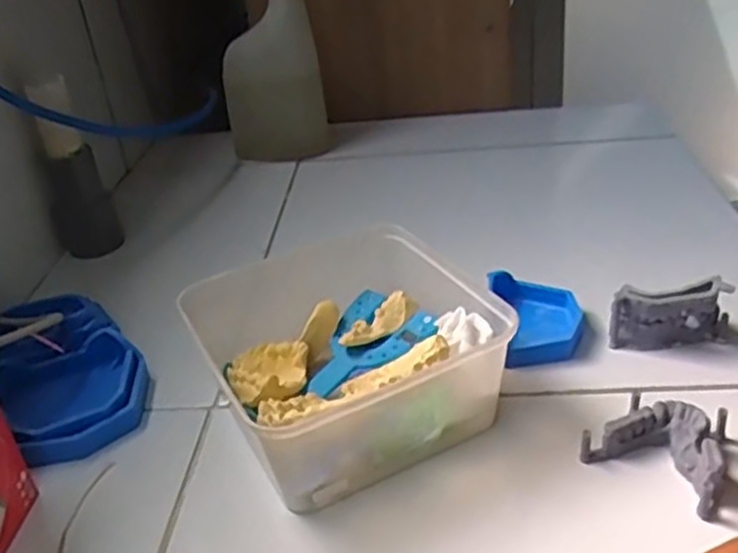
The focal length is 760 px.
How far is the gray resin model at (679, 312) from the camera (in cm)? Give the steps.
Endpoints: (609, 327), (728, 315)
Actual size ≈ 7.7 cm
Size in the image = √((728 − 609)² + (327 − 315)²) = 120 px
Distance = focal length × actual size / size in the image = 760 × 7.7 / 120 = 48.8 cm
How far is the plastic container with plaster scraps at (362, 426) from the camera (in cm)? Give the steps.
Endpoints: (245, 439), (512, 307)
Actual size ≈ 18.7 cm
Size in the image = √((512 − 245)² + (439 − 307)²) = 298 px
Distance = focal length × actual size / size in the image = 760 × 18.7 / 298 = 47.7 cm
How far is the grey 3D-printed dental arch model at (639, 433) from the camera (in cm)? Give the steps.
Endpoints: (583, 430), (725, 473)
Actual size ≈ 8.0 cm
Size in the image = √((725 − 583)² + (473 − 430)²) = 148 px
Distance = focal length × actual size / size in the image = 760 × 8.0 / 148 = 41.1 cm
